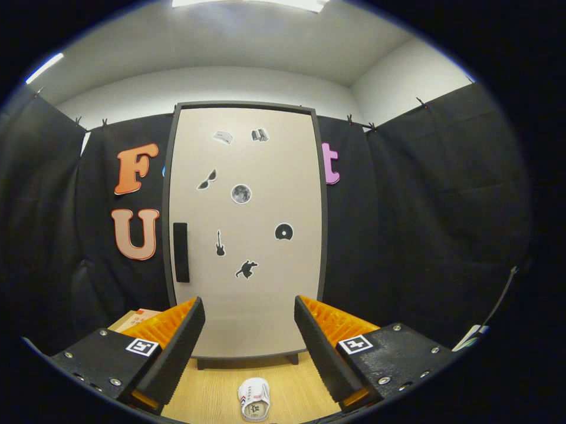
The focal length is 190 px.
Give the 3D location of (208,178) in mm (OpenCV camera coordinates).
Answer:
(-159, -85, 391)

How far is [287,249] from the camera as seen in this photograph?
1.417 ft

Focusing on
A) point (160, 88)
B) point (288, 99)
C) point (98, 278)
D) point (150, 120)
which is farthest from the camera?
point (288, 99)

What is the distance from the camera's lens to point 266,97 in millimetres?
1382

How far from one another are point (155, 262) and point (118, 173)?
24.36 inches

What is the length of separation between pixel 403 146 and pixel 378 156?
225 mm

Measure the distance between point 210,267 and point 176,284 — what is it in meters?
0.093

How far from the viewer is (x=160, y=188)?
82.2 centimetres

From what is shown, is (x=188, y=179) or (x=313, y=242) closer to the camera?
(x=188, y=179)

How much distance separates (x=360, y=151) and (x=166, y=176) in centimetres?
120.9

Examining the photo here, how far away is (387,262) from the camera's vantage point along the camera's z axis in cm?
104.8

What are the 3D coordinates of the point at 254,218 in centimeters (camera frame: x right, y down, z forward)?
(-6.1, 1.5, 41.4)

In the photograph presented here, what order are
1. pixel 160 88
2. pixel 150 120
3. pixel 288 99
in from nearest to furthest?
pixel 150 120 < pixel 160 88 < pixel 288 99

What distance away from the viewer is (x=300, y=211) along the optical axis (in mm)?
447

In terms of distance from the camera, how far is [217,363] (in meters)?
0.441

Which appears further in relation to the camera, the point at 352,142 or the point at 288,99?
the point at 288,99

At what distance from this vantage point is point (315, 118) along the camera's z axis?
0.488m

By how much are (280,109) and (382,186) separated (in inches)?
37.47

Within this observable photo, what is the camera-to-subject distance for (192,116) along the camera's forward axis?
392mm

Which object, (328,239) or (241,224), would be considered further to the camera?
(328,239)

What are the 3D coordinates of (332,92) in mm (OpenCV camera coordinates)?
(608, -1474, 1673)

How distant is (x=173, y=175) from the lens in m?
0.367

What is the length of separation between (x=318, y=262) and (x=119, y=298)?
3.655ft
